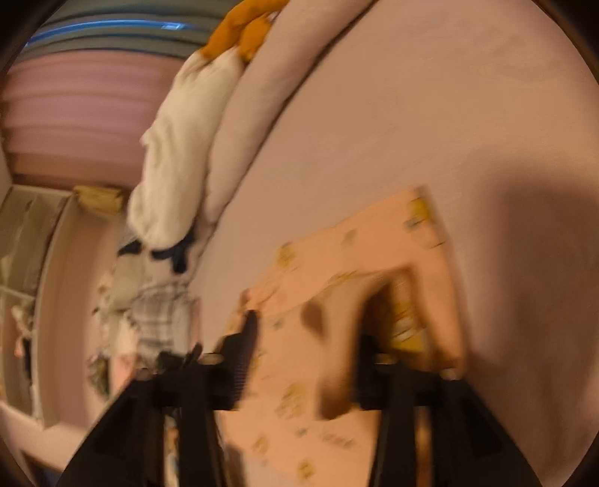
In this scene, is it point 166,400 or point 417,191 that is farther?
point 417,191

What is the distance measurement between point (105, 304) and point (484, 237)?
169.8cm

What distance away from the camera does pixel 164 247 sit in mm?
576

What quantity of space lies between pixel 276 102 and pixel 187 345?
0.681 meters

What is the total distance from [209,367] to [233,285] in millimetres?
323

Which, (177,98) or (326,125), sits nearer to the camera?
(326,125)

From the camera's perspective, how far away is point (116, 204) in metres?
1.190

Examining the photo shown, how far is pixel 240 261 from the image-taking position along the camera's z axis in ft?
1.207

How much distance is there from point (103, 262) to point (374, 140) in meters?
1.789

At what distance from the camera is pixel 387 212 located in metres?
0.124

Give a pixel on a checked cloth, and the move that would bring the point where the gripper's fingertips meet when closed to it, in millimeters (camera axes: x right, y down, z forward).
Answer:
[157,310], offset (-630, 201, 736)

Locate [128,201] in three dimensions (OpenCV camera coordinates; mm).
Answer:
(-1268, -415, 1336)

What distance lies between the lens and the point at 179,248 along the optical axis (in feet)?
2.163

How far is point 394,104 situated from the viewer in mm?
127

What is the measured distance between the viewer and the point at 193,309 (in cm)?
65.2

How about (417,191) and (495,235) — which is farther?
(417,191)

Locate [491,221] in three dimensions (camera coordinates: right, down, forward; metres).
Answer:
(0.083, -0.016, 0.073)

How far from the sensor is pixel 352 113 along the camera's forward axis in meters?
0.168
